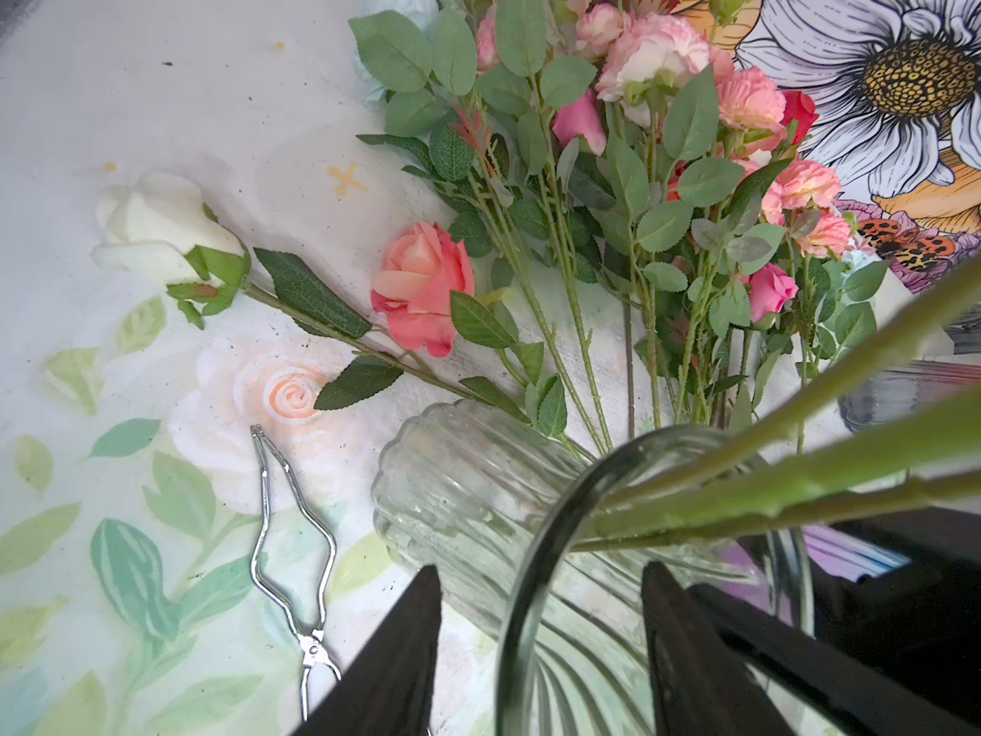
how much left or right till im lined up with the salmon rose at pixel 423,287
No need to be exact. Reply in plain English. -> That's 68 mm left.
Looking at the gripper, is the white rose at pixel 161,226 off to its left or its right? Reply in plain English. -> Left.
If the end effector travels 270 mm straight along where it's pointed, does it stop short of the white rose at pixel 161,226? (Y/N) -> N
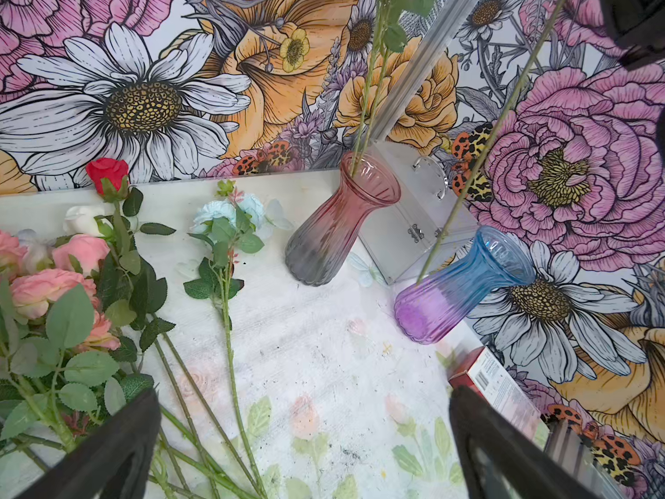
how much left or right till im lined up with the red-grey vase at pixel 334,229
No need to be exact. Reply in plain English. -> That's 40 mm right.
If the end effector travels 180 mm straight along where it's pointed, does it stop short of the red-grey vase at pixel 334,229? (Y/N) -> Y
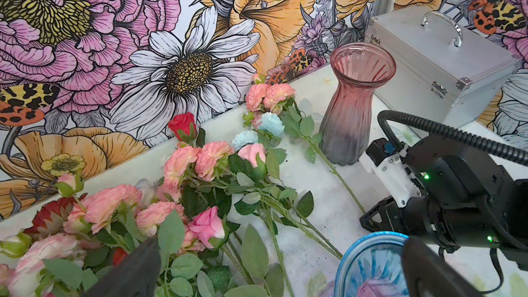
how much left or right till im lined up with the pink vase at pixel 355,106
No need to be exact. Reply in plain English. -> That's 118 mm right.
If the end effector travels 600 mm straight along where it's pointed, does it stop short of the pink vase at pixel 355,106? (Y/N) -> N
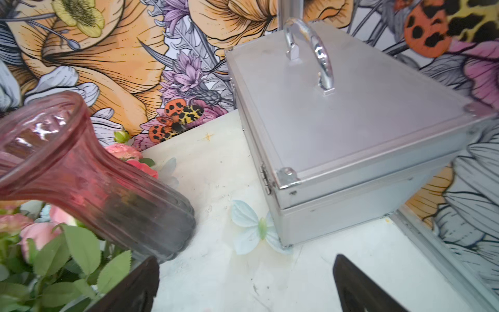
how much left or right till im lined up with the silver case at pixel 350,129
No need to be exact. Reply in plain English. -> That's 84 mm right.
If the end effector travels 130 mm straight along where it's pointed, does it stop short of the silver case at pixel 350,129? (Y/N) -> N
